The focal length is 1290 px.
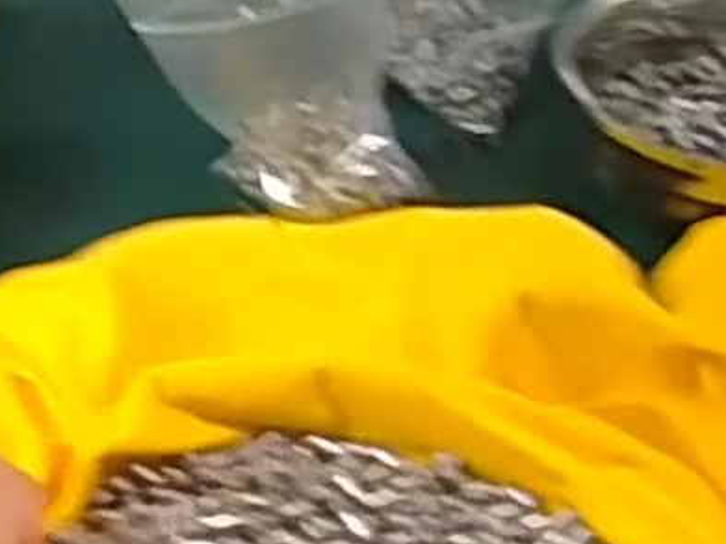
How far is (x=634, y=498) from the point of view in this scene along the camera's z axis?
0.418 metres

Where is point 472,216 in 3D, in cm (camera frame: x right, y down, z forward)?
(4.0, -2.0, 46.8)

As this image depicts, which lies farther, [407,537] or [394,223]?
[394,223]

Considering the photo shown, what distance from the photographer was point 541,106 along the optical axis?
1.815ft

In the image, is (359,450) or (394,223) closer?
(359,450)

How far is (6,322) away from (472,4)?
0.288m

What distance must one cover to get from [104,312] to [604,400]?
178 millimetres

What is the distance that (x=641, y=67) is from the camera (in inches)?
21.41

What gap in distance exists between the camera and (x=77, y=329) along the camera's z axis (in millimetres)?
420

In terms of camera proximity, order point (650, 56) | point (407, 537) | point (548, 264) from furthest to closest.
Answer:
point (650, 56)
point (548, 264)
point (407, 537)

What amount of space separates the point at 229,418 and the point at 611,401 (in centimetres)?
13.7

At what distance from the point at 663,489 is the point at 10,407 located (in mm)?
211

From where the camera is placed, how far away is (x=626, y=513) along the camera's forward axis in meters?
0.415

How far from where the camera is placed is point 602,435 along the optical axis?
426 mm

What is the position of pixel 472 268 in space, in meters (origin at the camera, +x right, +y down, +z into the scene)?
(0.039, -0.002, 0.461)

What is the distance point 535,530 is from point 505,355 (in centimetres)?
6.4

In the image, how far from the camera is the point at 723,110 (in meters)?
0.527

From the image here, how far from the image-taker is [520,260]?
1.482ft

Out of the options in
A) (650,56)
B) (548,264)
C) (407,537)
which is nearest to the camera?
(407,537)

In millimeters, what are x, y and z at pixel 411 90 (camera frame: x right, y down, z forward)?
(22, -81, 573)

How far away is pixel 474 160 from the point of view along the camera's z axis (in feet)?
1.882

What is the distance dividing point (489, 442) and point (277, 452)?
69 mm
